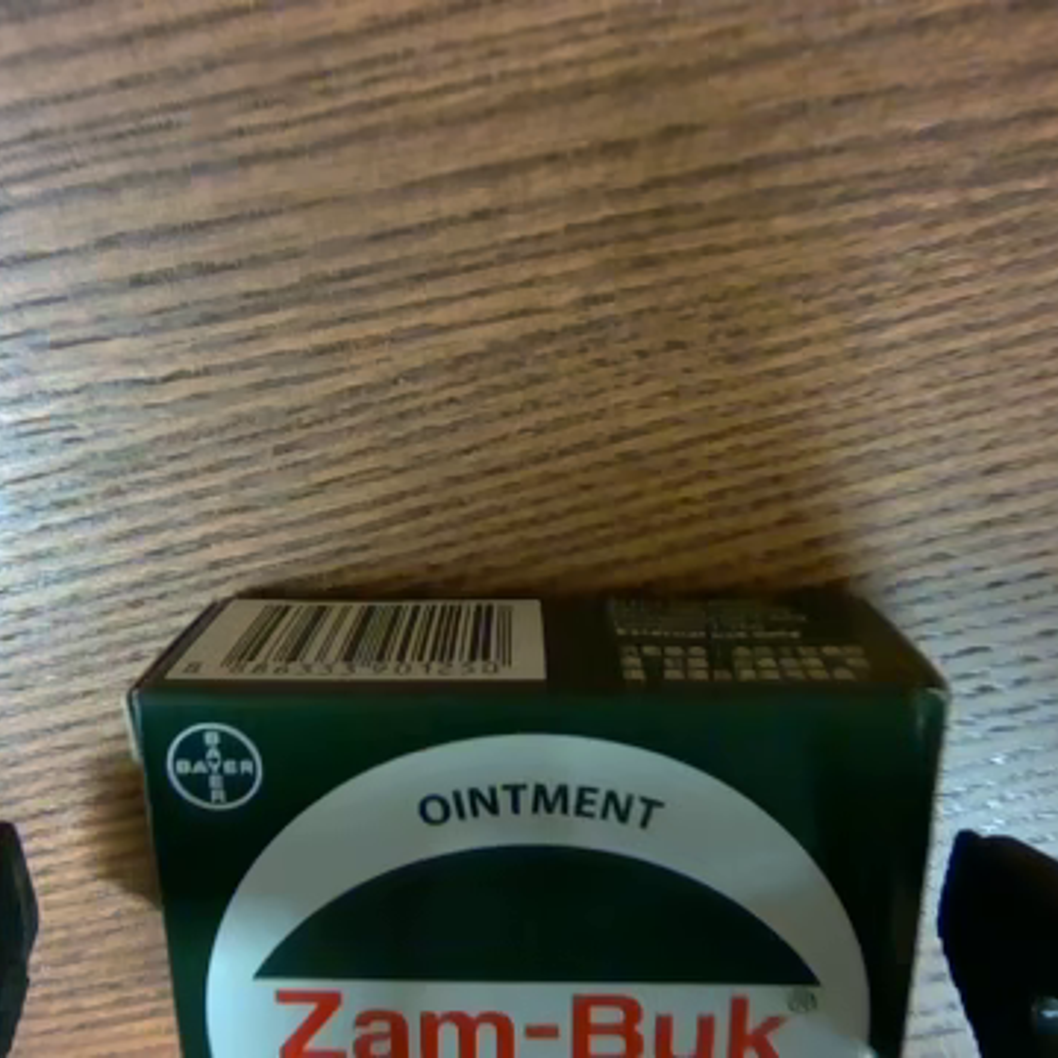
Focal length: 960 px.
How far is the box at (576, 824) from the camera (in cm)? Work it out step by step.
True span ≈ 6.2 cm
Endpoints: (151, 824), (930, 824)
Apparent span = 930 - 151 = 779 px
Depth = focal length * true span / apparent span = 960 * 6.2 / 779 = 7.6 cm
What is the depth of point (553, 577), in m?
0.098
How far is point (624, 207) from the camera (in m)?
0.090
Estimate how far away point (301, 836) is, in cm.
7.6
